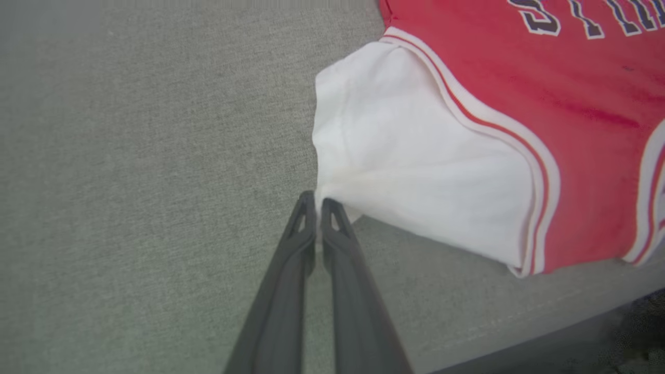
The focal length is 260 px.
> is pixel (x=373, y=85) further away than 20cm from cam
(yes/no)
No
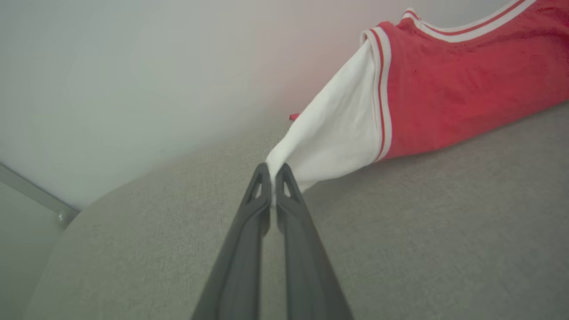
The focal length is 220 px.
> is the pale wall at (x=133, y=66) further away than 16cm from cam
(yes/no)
Yes
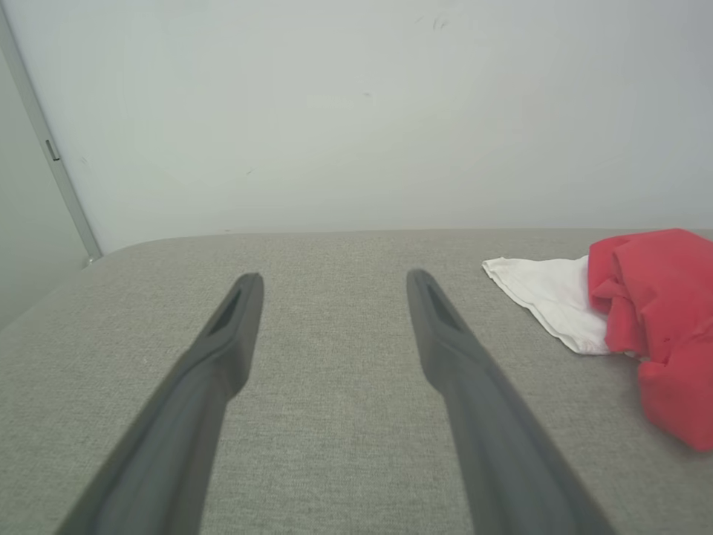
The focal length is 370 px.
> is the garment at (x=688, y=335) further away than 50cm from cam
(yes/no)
No
